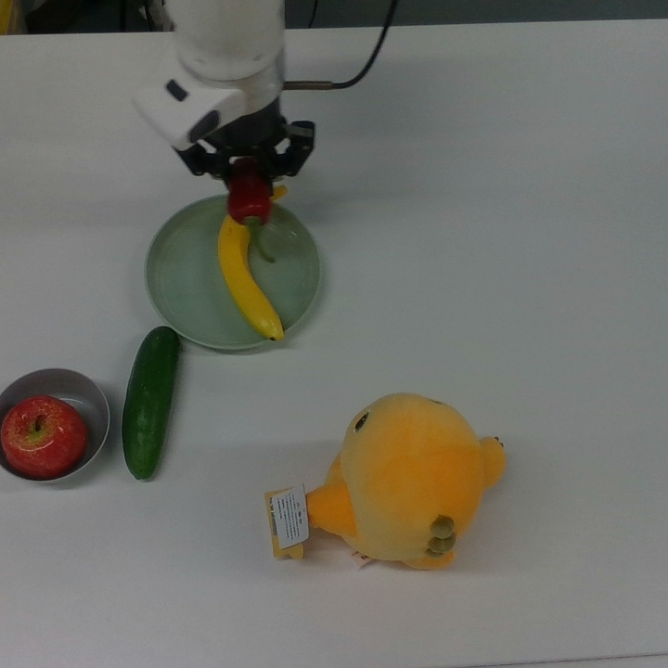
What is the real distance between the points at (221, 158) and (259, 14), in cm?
21.3
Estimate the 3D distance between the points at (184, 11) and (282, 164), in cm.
25.1
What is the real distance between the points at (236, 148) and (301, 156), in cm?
6.3
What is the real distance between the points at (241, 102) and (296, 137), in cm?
12.3
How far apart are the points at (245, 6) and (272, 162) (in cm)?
23.1
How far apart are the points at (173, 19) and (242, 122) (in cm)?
11.9
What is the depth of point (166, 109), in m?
0.66
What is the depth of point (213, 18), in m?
0.58
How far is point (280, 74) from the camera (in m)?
0.68
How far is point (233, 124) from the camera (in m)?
0.71
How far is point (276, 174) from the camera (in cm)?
82.5
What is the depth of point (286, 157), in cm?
82.2
